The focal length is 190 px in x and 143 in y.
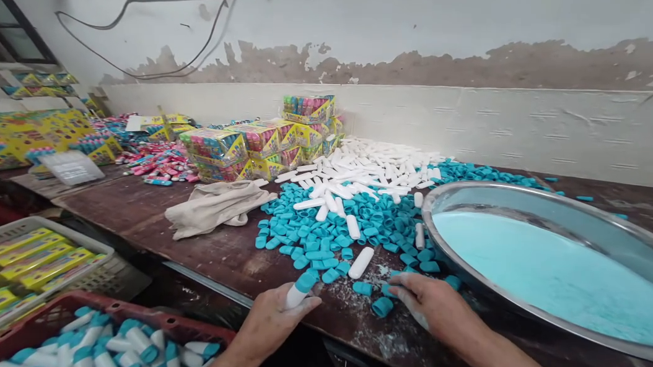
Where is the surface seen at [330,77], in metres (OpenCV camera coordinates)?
(0.019, -0.632, 0.845)

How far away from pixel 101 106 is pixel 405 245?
2702 millimetres

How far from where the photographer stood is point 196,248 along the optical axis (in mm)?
419

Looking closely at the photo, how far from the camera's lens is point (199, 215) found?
0.458 metres

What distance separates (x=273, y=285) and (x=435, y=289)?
10.28 inches

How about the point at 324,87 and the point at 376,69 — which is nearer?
the point at 376,69

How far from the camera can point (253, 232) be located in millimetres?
464

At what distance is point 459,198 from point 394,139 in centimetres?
57.3

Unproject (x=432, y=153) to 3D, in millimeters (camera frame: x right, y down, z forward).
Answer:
(489, -186, 908)

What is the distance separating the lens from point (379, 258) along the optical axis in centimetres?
41.6

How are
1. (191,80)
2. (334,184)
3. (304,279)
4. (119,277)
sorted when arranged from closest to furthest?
(304,279) → (334,184) → (119,277) → (191,80)

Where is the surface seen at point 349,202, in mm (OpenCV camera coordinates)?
(61, 68, 531)

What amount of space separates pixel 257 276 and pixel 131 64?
1.843m

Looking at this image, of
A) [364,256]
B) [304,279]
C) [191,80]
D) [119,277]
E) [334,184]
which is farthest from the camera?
[191,80]

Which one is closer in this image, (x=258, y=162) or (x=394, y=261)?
(x=394, y=261)

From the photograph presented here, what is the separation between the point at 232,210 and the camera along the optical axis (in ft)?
1.607

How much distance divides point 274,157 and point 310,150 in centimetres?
17.7

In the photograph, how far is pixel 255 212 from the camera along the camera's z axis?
0.536m

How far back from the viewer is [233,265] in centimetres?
38.3

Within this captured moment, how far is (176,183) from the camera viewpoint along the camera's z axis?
671mm

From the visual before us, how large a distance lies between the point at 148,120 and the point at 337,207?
1.534 m

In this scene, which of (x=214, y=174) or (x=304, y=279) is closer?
(x=304, y=279)

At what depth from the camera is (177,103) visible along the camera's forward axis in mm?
1297
